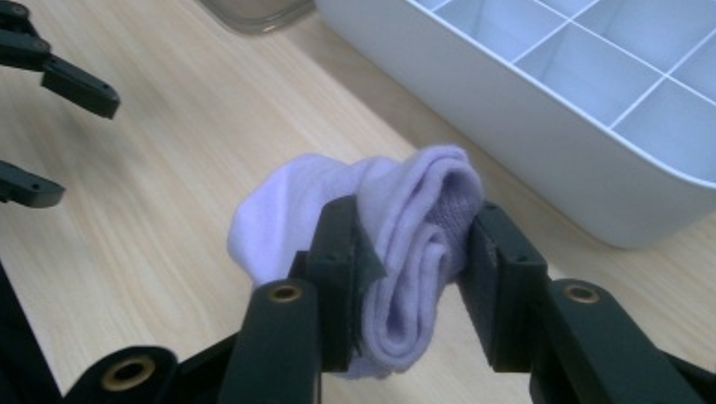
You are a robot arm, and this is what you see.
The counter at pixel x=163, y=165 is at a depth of 0.271 m.
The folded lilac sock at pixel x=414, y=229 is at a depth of 0.082 m.
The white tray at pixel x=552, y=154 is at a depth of 0.201 m.
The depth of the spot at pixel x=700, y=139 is 0.209 m.
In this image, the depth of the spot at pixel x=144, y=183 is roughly 0.266 m.
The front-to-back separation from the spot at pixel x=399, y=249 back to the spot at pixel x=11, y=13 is 0.146 m.
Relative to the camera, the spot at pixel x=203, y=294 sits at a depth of 0.229 m.
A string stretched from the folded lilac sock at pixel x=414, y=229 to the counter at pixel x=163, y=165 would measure 0.239 m.
